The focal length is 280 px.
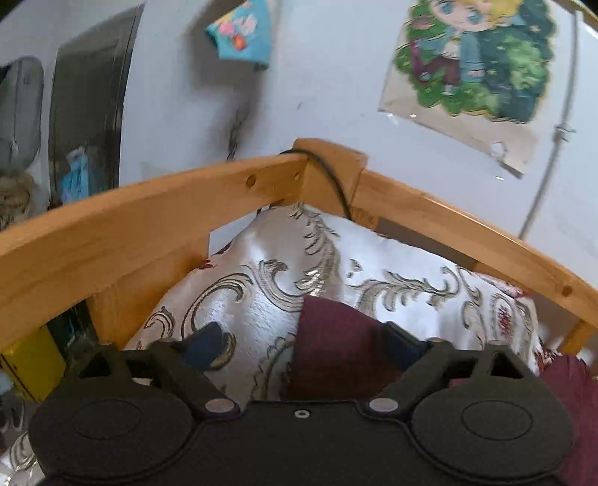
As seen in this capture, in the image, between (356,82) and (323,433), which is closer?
(323,433)

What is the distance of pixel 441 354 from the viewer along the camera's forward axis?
8.5cm

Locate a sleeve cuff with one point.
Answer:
(336, 337)

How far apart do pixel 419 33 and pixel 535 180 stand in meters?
0.300

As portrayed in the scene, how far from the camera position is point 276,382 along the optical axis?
0.163 metres

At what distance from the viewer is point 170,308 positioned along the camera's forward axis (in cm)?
17.9

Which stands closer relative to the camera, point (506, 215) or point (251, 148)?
point (506, 215)

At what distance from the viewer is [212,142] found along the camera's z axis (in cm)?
53.7

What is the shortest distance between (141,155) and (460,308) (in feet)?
2.608

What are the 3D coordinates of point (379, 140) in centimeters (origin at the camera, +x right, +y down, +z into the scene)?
(12.5, -18.8, 41.0)

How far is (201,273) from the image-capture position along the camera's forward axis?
212mm

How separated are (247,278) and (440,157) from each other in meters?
0.353

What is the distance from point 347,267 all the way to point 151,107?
67.5 cm

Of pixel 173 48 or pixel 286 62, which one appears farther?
pixel 173 48

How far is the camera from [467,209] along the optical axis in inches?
15.36

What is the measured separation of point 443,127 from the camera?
0.359 meters

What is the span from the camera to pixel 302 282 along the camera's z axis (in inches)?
8.80

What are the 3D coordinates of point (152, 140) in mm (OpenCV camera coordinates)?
(-390, -307, 607)
